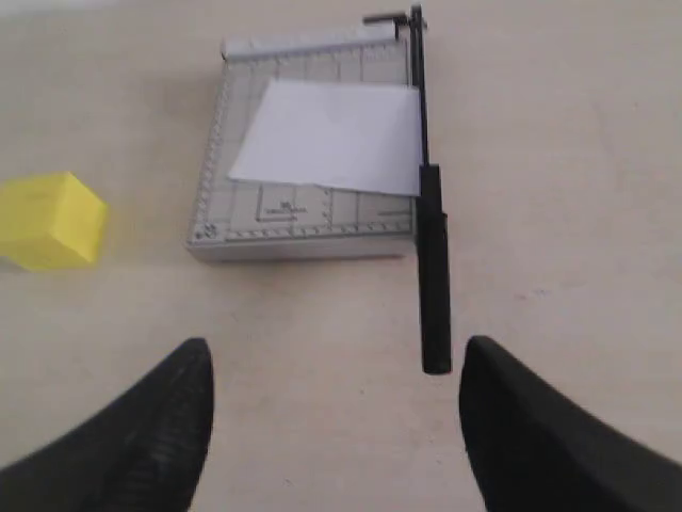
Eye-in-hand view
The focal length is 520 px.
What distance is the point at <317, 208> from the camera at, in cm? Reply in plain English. The range from the camera to the point at <317, 208> is 40.0 centimetres.
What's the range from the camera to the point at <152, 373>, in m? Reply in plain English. From where the picture was taken, the point at <152, 373> is about 0.099 metres away.
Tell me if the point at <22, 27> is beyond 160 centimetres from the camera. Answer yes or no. no
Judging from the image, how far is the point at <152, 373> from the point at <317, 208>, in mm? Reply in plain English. The Euclidean distance from the point at <152, 373> to the point at <317, 208> measures 305 millimetres.
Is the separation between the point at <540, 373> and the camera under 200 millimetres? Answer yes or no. no
